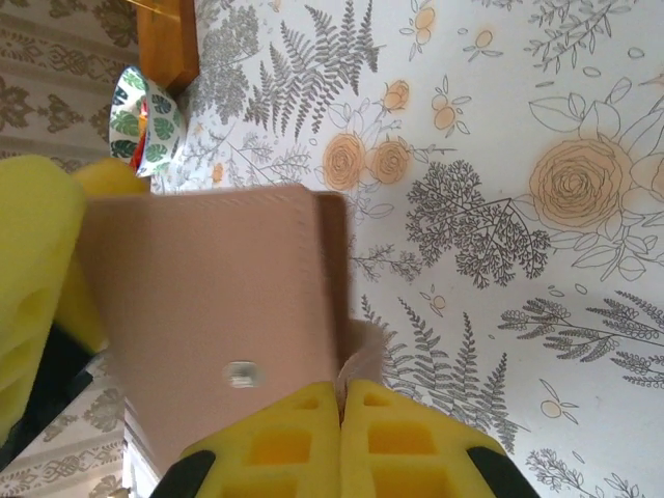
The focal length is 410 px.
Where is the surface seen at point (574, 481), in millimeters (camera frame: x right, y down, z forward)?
(107, 105, 180)

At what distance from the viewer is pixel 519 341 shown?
197 mm

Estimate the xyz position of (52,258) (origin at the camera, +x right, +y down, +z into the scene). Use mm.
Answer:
(-60, 2, 85)

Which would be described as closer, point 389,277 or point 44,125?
point 389,277

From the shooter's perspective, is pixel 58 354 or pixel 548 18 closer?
pixel 58 354

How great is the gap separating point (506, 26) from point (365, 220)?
131 millimetres

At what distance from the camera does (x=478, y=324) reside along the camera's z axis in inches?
8.32

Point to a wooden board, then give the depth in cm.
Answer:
(171, 42), 44.0 cm

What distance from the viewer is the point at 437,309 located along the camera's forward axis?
0.752 ft

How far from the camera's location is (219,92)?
0.40 m

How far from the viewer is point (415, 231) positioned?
239 mm

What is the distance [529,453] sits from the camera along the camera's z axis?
194 millimetres

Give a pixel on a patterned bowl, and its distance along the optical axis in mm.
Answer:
(145, 119), 437 mm

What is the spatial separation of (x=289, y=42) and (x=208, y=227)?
0.869ft

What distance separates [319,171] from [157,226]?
19.6 centimetres

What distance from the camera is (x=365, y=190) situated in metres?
0.27

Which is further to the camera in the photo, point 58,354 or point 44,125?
point 44,125

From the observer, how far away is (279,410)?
7.6cm

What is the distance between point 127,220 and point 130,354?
0.05 m
